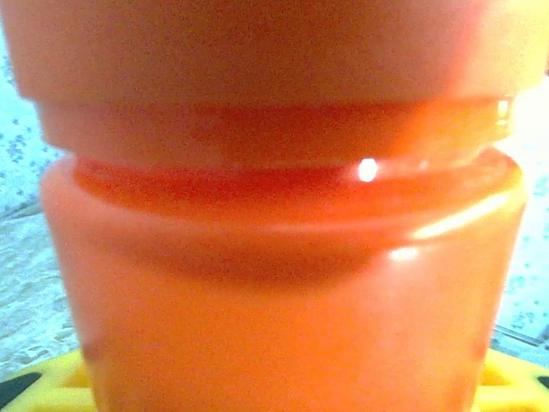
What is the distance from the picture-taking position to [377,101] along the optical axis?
4.4 cm

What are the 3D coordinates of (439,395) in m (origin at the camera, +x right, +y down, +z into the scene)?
(0.026, 0.030, 0.055)

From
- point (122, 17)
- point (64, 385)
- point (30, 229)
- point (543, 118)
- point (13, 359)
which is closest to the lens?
point (122, 17)

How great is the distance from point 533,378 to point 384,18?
6.7 centimetres

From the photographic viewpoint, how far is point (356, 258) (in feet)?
0.146

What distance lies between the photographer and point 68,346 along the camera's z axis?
0.421 m

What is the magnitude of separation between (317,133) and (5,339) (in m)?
0.507

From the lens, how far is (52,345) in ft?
1.367

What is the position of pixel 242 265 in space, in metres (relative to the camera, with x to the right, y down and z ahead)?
(-0.004, 0.007, 0.044)

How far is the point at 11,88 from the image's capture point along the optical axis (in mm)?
539

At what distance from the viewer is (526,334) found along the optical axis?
680 millimetres

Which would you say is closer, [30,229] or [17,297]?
[17,297]

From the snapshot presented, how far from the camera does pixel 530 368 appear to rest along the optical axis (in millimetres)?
65

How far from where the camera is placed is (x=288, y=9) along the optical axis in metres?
0.039

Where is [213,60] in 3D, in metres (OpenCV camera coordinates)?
(-0.007, -0.017, 0.041)

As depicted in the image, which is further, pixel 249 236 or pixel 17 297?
pixel 17 297

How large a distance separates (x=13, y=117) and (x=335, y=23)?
0.678 metres

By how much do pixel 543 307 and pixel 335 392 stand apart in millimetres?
800

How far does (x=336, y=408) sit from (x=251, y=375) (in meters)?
0.013

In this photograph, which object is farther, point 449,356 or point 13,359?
point 13,359

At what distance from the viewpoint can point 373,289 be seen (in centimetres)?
4.6

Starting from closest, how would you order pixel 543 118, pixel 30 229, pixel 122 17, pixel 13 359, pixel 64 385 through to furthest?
pixel 122 17 < pixel 64 385 < pixel 13 359 < pixel 543 118 < pixel 30 229

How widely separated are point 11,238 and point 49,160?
182 millimetres
